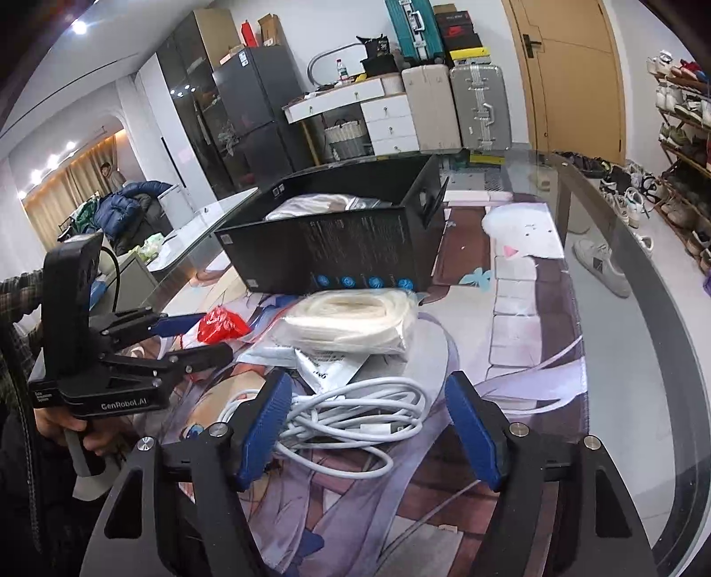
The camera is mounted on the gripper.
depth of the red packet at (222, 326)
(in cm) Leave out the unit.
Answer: 19.0
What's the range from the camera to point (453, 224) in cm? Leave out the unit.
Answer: 25.9
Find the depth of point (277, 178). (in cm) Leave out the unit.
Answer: 223.0
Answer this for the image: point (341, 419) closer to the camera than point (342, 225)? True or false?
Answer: True
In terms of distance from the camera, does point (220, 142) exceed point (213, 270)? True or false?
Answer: True
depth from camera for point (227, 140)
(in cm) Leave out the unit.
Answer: 209.4
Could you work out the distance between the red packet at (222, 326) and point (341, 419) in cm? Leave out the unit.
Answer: 12.2
